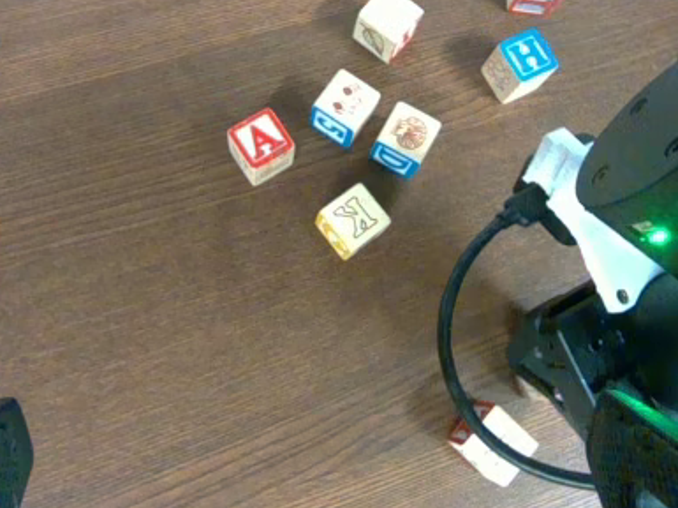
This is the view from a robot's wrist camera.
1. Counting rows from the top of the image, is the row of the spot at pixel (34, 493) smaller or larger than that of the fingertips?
Larger.
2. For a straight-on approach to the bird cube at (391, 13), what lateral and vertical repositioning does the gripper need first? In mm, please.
50 millimetres to the right / 33 millimetres up.
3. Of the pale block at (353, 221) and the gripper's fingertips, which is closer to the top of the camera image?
The pale block at (353, 221).
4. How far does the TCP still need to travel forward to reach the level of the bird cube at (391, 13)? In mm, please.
About 320 millimetres.
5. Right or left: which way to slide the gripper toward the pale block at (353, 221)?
Right.
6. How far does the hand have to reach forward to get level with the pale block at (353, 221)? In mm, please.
About 226 millimetres.
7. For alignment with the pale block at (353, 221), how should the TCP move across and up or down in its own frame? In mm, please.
23 millimetres to the right / 71 millimetres down.
